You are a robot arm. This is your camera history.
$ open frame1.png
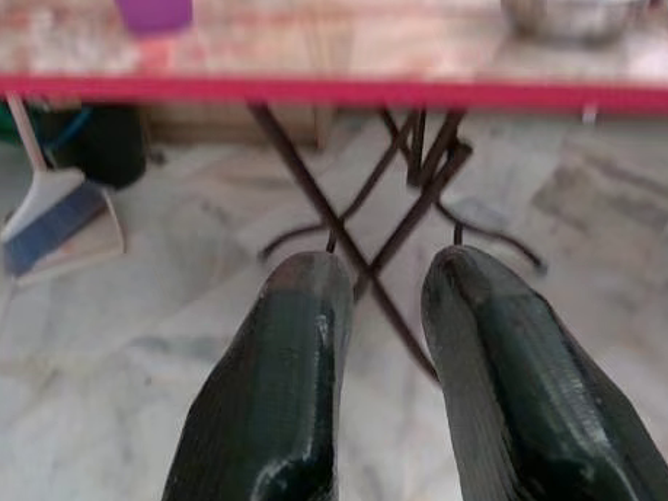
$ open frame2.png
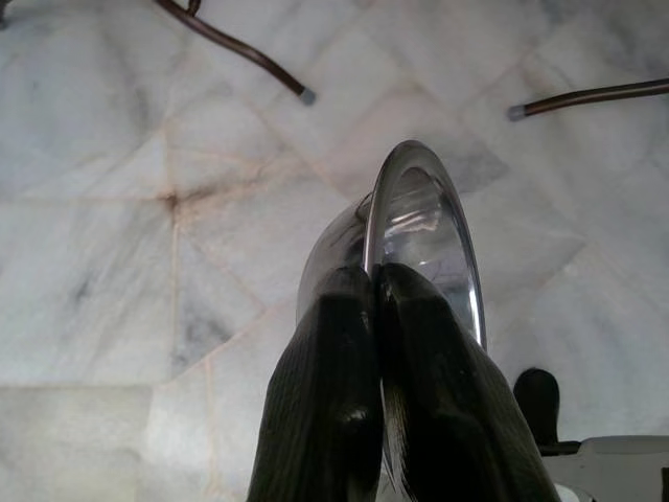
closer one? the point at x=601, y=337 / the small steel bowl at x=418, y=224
the small steel bowl at x=418, y=224

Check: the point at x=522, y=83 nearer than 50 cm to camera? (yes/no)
no

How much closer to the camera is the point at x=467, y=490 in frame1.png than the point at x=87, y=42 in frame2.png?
77.3 cm

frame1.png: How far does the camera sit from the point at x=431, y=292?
10.2 cm

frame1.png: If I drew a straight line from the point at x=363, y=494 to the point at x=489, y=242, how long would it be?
69.2 cm

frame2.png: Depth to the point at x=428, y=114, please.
80.9 cm

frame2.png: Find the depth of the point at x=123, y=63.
83.9 cm

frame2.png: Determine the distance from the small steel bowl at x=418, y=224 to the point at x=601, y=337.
66.0 cm

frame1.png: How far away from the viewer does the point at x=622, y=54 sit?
39.0 cm

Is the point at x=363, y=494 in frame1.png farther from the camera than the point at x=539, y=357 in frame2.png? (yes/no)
yes

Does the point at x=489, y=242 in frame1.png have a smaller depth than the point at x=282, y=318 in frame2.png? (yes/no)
no

